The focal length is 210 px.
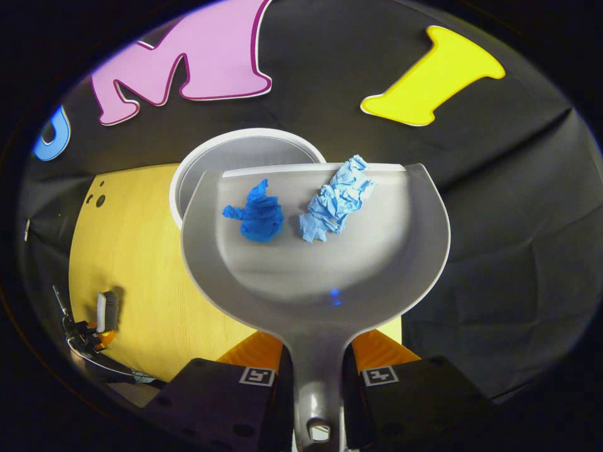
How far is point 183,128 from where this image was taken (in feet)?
0.88

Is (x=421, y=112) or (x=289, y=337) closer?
(x=289, y=337)

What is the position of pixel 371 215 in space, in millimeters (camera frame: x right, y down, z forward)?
(58, -10, 160)

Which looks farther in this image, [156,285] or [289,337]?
[156,285]

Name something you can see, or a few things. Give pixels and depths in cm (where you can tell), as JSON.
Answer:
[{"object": "bin", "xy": [244, 150]}, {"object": "dustpan", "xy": [313, 251], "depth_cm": 15.8}]

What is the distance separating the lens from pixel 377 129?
11.05 inches

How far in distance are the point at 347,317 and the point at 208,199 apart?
156 mm

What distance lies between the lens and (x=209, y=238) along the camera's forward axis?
0.15m

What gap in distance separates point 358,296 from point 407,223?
80 millimetres

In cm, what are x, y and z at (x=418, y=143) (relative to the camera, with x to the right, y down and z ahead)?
(21.4, -17.8, 30.1)

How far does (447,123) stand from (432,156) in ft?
0.41

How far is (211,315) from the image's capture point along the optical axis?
346mm

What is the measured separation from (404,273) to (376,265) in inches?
0.94

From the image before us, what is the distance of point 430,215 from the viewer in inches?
5.29

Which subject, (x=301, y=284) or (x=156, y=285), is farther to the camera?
(x=156, y=285)

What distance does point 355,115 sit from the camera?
0.25 metres

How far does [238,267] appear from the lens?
15.5cm

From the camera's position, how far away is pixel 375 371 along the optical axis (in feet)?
0.19
